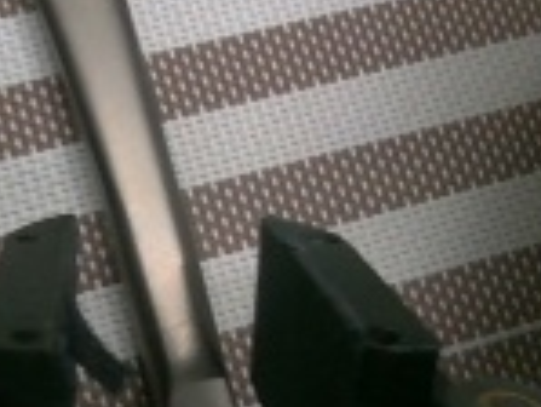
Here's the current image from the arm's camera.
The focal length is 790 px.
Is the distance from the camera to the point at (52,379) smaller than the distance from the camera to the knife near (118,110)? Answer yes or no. yes
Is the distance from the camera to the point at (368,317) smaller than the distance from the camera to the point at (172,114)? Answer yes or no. yes
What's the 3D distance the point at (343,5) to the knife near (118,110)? 4.3 centimeters
